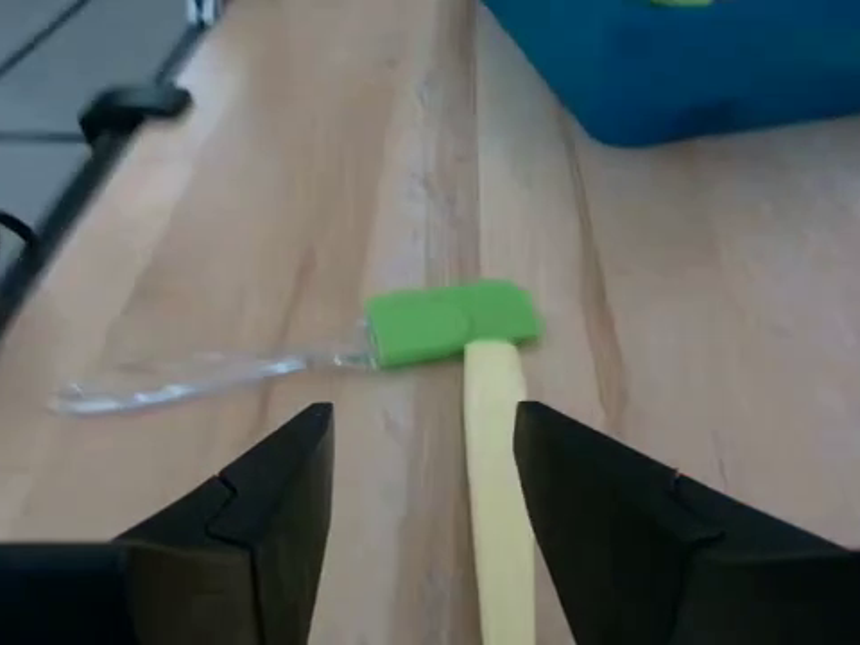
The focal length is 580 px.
To grasp the cream handle at [493, 368], the jaws have to slide right.
Seen from the hand camera, aiming at the blue tray at [660, 72] calls for a shift up.
Depth-wise, along the approach, the blue tray at [660, 72] lies in front of the fingers by 7 in.
